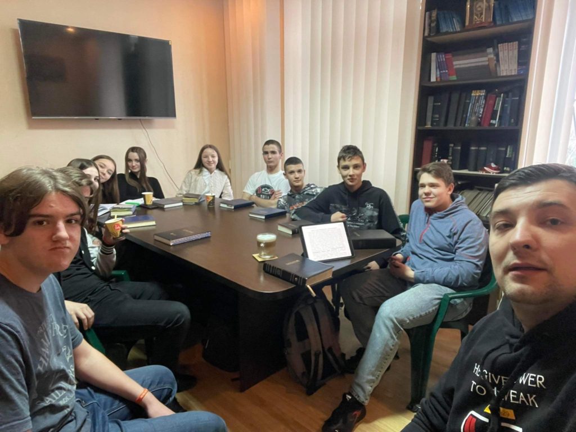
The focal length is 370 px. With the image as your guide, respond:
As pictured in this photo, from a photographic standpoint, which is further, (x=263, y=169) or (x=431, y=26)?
(x=263, y=169)

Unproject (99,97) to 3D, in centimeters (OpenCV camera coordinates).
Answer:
(-189, -119, 368)

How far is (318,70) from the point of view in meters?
3.56

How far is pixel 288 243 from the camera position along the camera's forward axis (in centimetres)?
189

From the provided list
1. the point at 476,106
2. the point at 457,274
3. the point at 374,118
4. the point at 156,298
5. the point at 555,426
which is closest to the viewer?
the point at 555,426

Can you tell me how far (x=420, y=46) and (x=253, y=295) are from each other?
2394 mm

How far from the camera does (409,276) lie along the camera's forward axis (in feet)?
6.06

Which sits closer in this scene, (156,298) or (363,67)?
(156,298)

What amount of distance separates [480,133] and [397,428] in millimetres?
2247

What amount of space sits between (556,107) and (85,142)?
4.02m

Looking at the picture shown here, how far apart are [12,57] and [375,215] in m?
3.41

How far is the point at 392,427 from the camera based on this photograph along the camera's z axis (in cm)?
161

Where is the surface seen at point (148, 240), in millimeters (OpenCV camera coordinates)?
(-742, 130, 1953)

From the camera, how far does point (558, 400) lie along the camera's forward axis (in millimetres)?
660

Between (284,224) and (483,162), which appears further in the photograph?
(483,162)

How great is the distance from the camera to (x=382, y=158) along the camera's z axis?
326 centimetres

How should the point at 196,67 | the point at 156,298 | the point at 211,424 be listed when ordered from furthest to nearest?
the point at 196,67
the point at 156,298
the point at 211,424

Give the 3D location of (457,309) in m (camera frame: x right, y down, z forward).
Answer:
(0.79, 0.43, 1.70)

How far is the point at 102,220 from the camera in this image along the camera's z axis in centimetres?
238

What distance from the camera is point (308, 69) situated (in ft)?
11.9

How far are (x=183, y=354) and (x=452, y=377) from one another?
1728 millimetres

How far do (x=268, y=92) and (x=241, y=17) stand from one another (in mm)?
965

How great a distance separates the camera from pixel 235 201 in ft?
9.59
